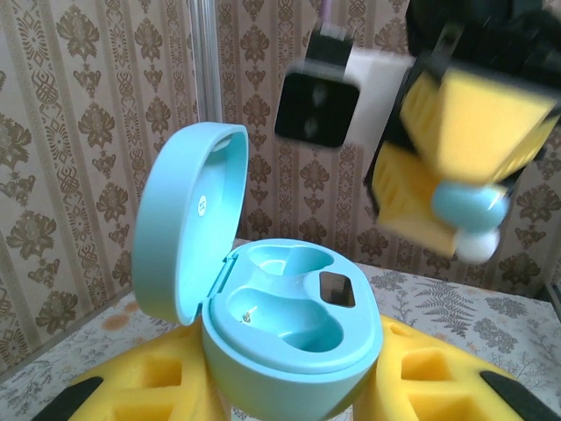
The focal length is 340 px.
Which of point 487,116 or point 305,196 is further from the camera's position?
point 305,196

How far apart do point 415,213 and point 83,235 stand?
0.592 m

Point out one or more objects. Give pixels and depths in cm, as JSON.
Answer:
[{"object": "light blue charging case", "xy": [293, 329], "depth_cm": 8.1}]

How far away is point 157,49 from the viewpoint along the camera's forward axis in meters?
0.648

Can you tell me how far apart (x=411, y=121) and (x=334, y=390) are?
108mm

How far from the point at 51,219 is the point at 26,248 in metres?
0.052

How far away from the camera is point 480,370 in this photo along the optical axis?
65 mm

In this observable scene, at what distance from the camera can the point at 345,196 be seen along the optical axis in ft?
2.449

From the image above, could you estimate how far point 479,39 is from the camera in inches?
6.00

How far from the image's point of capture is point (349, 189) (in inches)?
29.04

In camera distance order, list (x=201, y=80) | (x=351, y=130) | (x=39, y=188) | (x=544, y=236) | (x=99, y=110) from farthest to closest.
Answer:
(x=201, y=80) → (x=544, y=236) → (x=99, y=110) → (x=39, y=188) → (x=351, y=130)

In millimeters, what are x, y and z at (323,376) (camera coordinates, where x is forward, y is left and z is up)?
(63, -7, -31)

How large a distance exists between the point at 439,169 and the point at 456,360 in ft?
0.187

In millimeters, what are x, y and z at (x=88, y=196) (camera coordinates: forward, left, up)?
(563, 325, 25)

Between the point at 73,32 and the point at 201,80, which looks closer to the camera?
the point at 73,32

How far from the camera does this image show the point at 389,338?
76 millimetres

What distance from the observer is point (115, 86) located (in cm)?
57.9

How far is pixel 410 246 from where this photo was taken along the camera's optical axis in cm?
72.6
